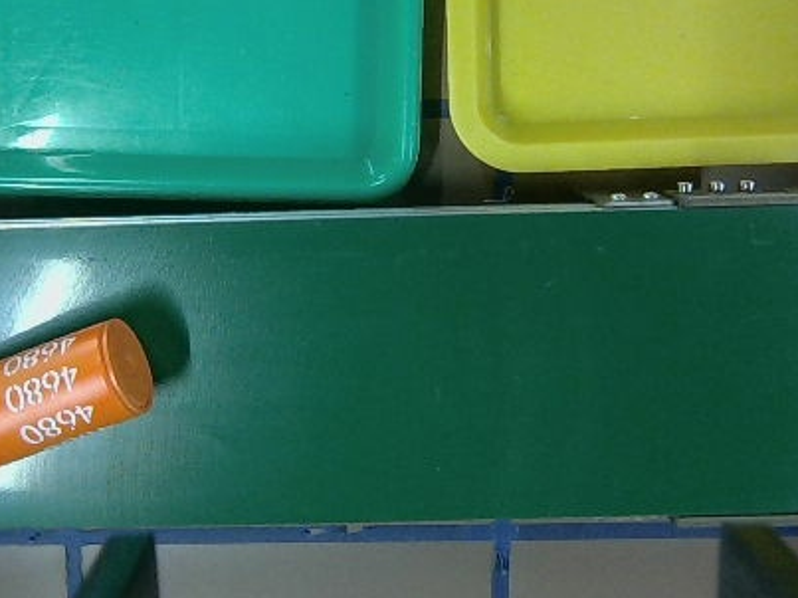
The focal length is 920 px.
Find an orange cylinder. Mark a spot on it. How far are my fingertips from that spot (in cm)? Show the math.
Where the fingertips would meet: pixel (432, 549), depth ≈ 16.0 cm
Orange cylinder: pixel (86, 381), depth ≈ 40.7 cm
Ahead = object depth − fingertip depth = 40.7 − 16.0 = 24.7 cm
Right of the fingertips ≈ -13.5 cm
Down from the fingertips ≈ 1.5 cm
Straight-line distance = √(ahead² + right² + down²) = √(24.7² + (-13.5)² + 1.5²) = 28.2 cm
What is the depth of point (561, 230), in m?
0.42
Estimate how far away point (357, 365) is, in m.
0.43
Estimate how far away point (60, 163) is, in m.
0.49
